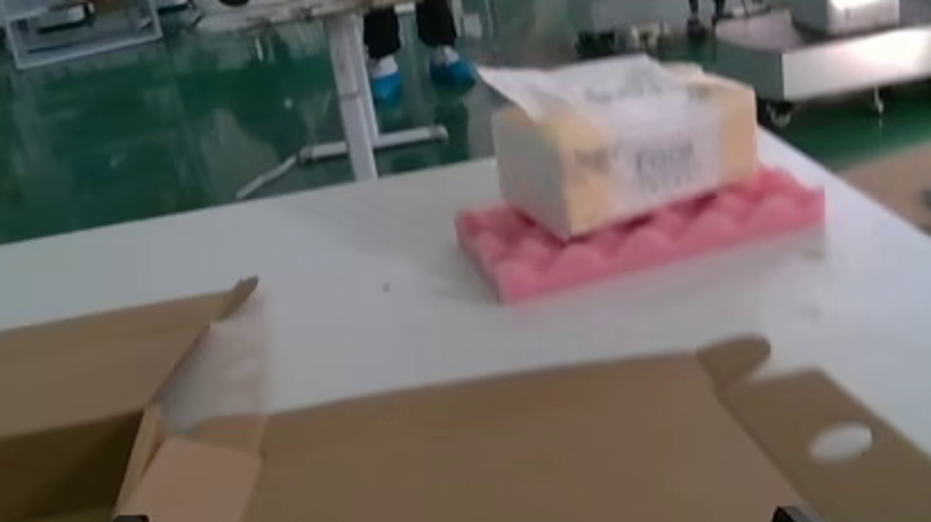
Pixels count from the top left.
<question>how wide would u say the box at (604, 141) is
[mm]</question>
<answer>175 millimeters</answer>
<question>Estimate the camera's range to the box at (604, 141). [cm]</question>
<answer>55.5 centimeters</answer>
